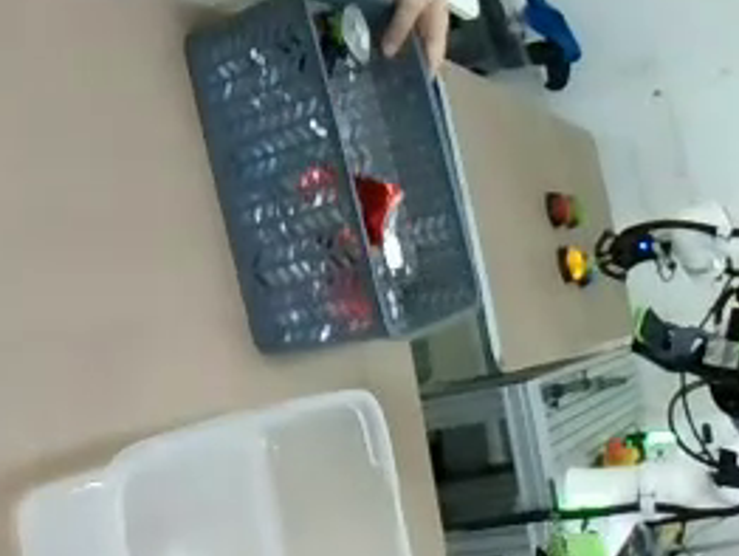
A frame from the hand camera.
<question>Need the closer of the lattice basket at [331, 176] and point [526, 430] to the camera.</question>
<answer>the lattice basket at [331, 176]</answer>
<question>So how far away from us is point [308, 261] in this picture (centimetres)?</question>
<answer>77.9 cm</answer>
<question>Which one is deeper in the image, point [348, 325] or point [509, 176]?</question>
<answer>point [509, 176]</answer>
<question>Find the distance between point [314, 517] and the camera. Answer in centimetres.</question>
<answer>86.9 cm</answer>
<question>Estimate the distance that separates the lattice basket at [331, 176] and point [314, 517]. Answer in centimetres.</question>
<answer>30.0 cm</answer>
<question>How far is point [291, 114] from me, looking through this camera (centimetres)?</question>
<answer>78.9 cm</answer>
